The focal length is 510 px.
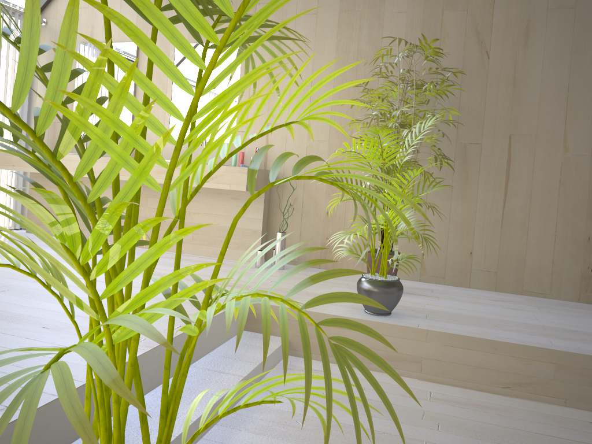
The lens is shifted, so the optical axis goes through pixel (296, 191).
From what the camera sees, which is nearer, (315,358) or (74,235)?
(74,235)

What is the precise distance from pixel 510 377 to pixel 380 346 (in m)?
0.64

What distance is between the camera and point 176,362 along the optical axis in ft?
7.27

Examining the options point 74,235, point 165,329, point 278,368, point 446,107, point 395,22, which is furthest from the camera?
point 395,22

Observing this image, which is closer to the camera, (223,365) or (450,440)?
(450,440)

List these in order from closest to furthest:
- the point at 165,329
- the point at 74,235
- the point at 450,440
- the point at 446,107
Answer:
the point at 74,235 < the point at 450,440 < the point at 165,329 < the point at 446,107

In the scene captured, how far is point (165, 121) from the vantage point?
4.62 m

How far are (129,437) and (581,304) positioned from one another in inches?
124

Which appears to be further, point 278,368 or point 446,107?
point 446,107

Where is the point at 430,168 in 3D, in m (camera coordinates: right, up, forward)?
(1.03, 0.17, 3.93)

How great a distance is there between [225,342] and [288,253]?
1.63m

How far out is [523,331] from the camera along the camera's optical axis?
2.73 m

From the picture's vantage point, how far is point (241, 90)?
665 millimetres

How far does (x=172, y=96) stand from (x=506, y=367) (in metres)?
3.45

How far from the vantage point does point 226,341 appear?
2.71 meters

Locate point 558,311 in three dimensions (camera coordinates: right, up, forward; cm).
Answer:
(168, -77, 328)

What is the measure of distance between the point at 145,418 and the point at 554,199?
362 cm

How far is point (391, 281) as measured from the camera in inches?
109

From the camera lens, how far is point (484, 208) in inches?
150

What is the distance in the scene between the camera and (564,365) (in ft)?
8.00

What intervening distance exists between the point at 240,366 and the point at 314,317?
57 cm

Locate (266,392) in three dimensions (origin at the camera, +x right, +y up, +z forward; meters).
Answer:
(-0.14, -0.92, 2.34)

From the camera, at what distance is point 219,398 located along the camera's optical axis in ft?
6.64
